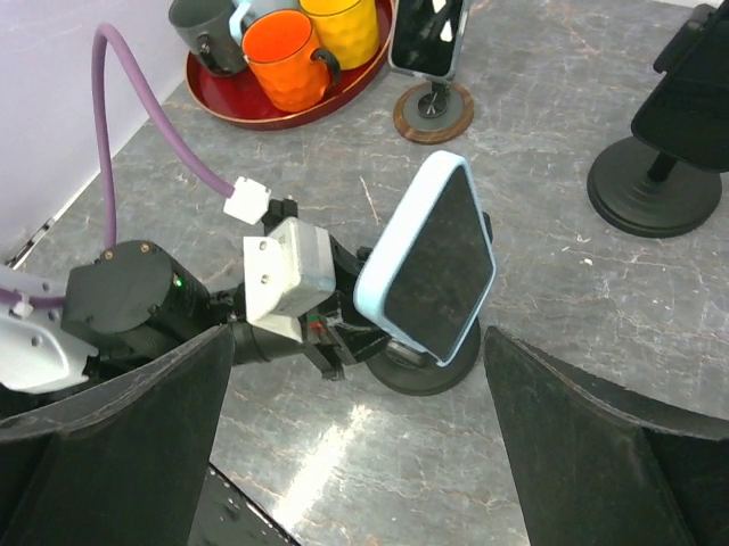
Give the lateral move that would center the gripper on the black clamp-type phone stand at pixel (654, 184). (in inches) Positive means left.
-10.9
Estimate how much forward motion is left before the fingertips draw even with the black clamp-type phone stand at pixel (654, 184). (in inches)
9.7
